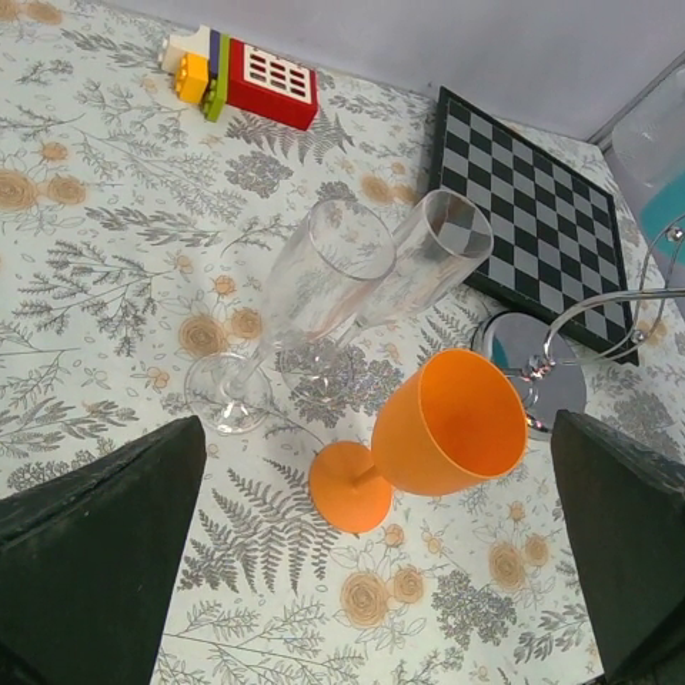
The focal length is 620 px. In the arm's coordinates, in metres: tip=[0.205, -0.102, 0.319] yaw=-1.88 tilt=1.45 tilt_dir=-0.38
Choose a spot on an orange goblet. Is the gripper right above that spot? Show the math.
Orange goblet: pixel (421, 457)
Where the gripper would land: (132, 610)
Gap right in the image ≈ 0.120 m
Gap up in the image ≈ 0.074 m
Image right, in the arm's axes = (cos(yaw), sin(yaw)) = (cos(-1.88), sin(-1.88)) = (-0.304, -0.953)
Image up, in the arm's axes = (-sin(yaw), cos(yaw)) = (0.953, -0.304)
Move = gap right * image right + gap up * image up = 0.120 * (-0.304, -0.953) + 0.074 * (0.953, -0.304) = (0.034, -0.137) m
New position = tip + move = (0.205, -0.102) + (0.034, -0.137) = (0.239, -0.239) m
Distance to move = sqrt(0.034^2 + (-0.137)^2) = 0.141 m
Lined up (within 0.02 m)? 0.141 >= 0.02, so no
